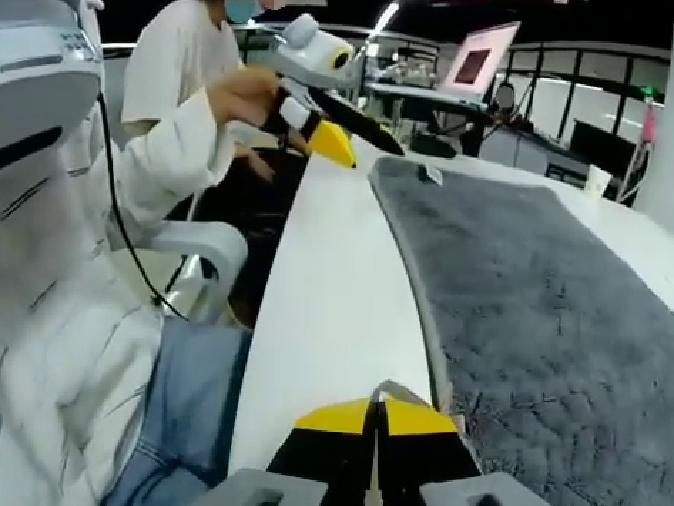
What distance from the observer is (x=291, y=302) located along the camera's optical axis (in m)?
0.180

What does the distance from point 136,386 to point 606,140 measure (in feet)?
13.380

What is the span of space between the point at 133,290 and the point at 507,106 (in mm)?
3470

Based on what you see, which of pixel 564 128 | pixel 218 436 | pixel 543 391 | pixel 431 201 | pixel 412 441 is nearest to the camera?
pixel 412 441

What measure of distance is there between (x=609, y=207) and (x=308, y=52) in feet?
2.729

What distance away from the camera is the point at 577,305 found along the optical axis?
0.615 feet

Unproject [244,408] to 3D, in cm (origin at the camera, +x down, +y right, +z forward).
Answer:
(6.9, -4.3, 11.8)

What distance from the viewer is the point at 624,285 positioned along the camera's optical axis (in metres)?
0.216

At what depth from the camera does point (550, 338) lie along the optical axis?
0.158 m

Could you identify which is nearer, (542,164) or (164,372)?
(164,372)

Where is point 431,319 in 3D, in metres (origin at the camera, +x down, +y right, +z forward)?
(0.040, 0.056, 0.172)

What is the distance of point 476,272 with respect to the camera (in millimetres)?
218

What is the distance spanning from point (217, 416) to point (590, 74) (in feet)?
16.775

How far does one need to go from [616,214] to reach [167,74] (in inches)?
43.60

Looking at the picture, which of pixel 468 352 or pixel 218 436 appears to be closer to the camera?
pixel 468 352

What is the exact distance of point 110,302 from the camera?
0.225 metres

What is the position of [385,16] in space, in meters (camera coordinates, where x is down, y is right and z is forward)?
(-4.640, 0.806, 4.505)

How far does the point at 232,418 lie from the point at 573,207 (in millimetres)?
660

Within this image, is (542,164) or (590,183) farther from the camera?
(542,164)

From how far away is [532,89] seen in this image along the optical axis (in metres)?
3.961

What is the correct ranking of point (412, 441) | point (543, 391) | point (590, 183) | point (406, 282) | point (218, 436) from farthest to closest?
1. point (590, 183)
2. point (218, 436)
3. point (406, 282)
4. point (543, 391)
5. point (412, 441)

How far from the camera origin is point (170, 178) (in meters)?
0.309

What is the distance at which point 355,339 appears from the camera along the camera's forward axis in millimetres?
159
